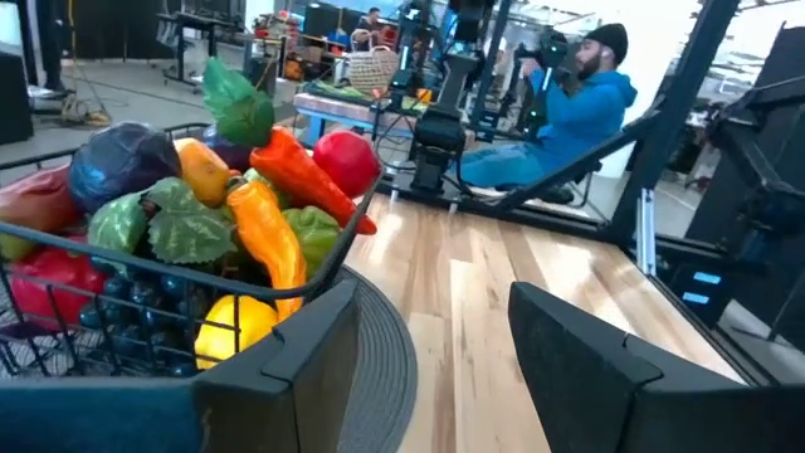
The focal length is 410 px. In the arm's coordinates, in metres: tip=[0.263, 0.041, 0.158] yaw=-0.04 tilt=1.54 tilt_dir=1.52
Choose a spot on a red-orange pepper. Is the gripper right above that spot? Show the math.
Red-orange pepper: pixel (281, 161)
Going straight down, the gripper lands: below the image
Offset right in the image ~ -0.102 m
Offset up in the image ~ 0.211 m
Image right, in the arm's axes = (cos(yaw), sin(yaw)) = (cos(-0.04), sin(-0.04)) = (0.999, -0.040)
Image up, in the arm's axes = (-sin(yaw), cos(yaw)) = (0.040, 0.999)
Move = offset right * image right + offset up * image up = -0.102 * (0.999, -0.040) + 0.211 * (0.040, 0.999) = (-0.093, 0.215) m
Goal = tip + move = (0.263, 0.041) + (-0.093, 0.215) = (0.170, 0.256) m
Length of the move = sqrt((-0.093)**2 + 0.215**2) = 0.234 m
Lined up (within 0.02 m)? 0.234 >= 0.02, so no
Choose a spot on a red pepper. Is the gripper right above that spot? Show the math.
Red pepper: pixel (54, 264)
Going straight down, the gripper lands: below the image
Offset right in the image ~ -0.197 m
Offset up in the image ~ 0.109 m
Image right, in the arm's axes = (cos(yaw), sin(yaw)) = (cos(-0.04), sin(-0.04)) = (0.999, -0.040)
Image up, in the arm's axes = (-sin(yaw), cos(yaw)) = (0.040, 0.999)
Move = offset right * image right + offset up * image up = -0.197 * (0.999, -0.040) + 0.109 * (0.040, 0.999) = (-0.192, 0.117) m
Goal = tip + move = (0.263, 0.041) + (-0.192, 0.117) = (0.071, 0.158) m
Length of the move = sqrt((-0.192)**2 + 0.117**2) = 0.225 m
Lined up (within 0.02 m)? 0.225 >= 0.02, so no
